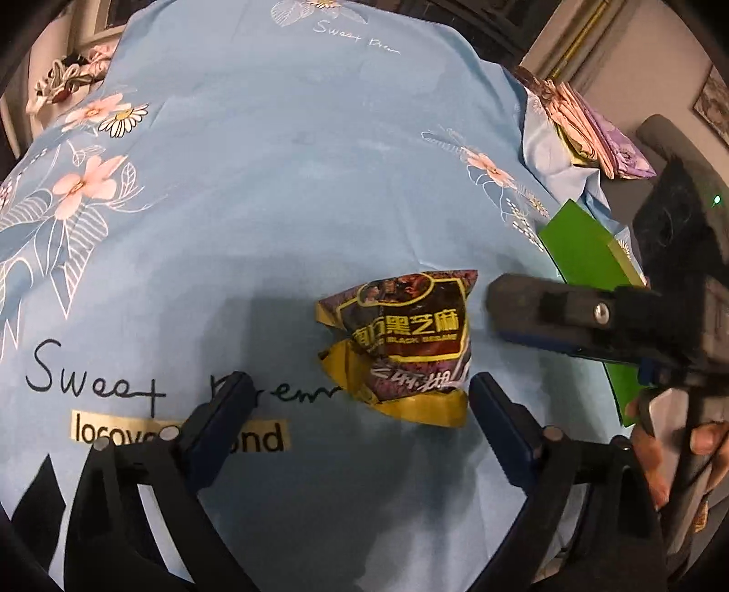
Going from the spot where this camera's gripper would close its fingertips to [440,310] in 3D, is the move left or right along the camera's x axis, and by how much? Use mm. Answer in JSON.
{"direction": "right", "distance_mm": 27}

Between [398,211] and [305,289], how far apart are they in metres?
0.113

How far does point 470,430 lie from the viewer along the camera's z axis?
0.422ft

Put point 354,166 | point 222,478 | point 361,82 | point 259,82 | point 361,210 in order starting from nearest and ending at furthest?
point 222,478, point 361,210, point 354,166, point 259,82, point 361,82

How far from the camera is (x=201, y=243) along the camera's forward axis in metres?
0.135

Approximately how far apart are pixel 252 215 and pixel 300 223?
0.105ft

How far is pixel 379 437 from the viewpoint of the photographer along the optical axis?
114 millimetres

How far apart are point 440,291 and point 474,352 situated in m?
0.080

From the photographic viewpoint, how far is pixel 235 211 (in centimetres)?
15.6

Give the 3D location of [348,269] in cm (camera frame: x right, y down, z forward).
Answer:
(-1.0, -1.7, 16.3)

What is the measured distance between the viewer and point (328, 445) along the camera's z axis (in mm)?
105

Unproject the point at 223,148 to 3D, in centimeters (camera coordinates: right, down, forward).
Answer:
(-11.9, -12.6, 18.8)

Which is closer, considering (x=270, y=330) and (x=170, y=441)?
(x=170, y=441)

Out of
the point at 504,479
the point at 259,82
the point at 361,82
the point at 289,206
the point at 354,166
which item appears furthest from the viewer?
the point at 361,82

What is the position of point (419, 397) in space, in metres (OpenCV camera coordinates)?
(0.021, 0.037, 0.100)

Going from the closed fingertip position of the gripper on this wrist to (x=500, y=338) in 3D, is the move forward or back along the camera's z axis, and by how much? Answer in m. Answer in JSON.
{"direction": "forward", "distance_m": 0.045}

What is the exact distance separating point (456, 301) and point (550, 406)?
13.8 centimetres

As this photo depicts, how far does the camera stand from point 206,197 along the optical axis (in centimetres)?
15.3

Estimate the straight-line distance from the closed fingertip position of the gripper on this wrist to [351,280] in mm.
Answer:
54

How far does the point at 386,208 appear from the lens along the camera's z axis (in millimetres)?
213

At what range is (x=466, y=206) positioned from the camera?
27.0 centimetres

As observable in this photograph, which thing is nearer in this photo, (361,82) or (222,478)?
(222,478)

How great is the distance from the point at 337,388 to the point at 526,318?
11.7cm

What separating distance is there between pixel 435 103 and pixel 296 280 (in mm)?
526

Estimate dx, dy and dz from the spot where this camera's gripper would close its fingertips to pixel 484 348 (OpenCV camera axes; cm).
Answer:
(7.6, -0.3, 3.4)

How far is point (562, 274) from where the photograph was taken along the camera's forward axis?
0.273 metres
